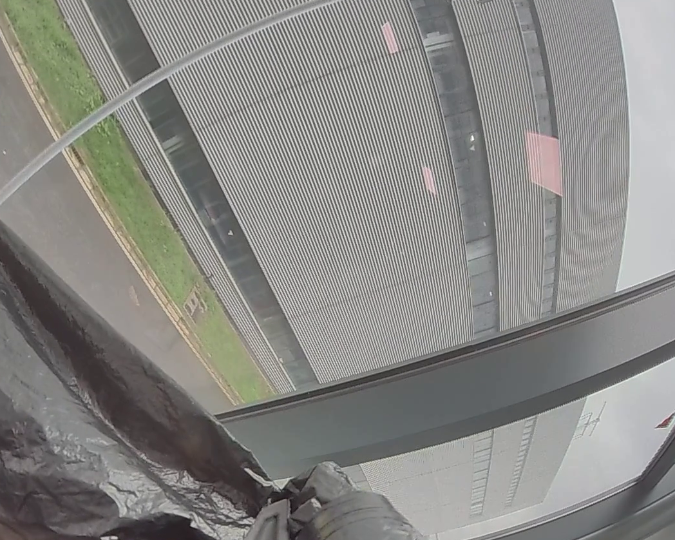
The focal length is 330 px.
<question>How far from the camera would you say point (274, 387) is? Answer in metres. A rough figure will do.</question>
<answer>about 0.73 m</answer>
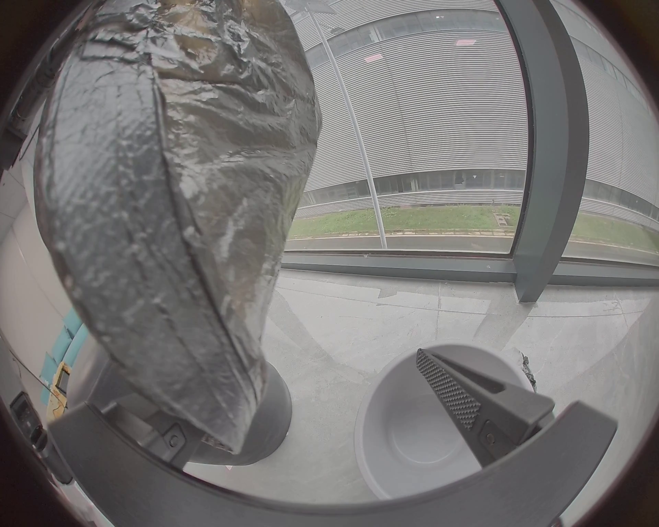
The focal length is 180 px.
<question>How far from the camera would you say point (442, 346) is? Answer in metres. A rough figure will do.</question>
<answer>about 0.21 m</answer>
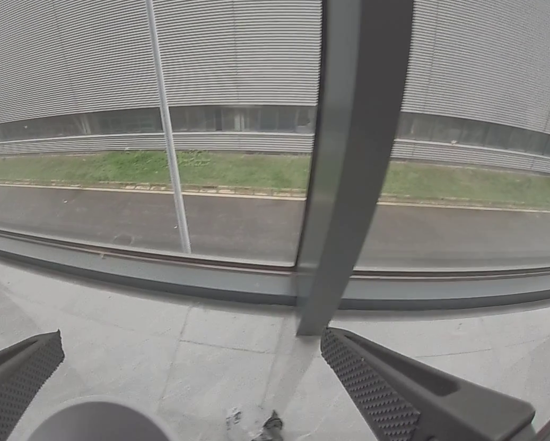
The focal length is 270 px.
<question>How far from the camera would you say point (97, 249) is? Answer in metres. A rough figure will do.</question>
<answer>about 0.70 m</answer>
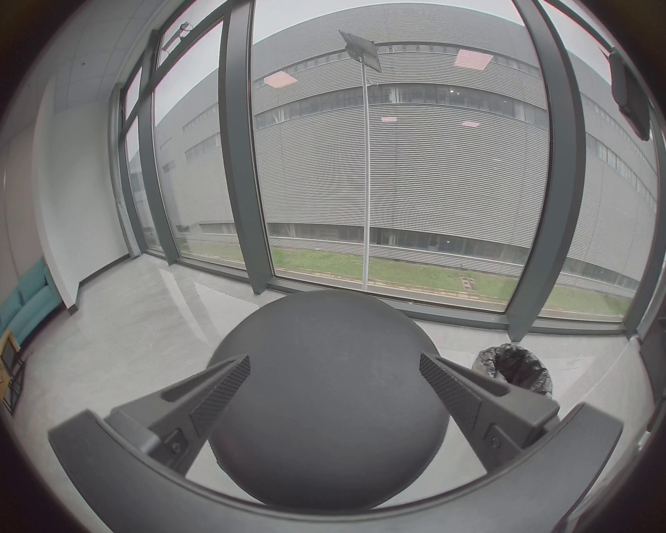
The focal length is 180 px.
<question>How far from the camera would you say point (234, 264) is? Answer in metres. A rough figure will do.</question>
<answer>about 1.29 m</answer>
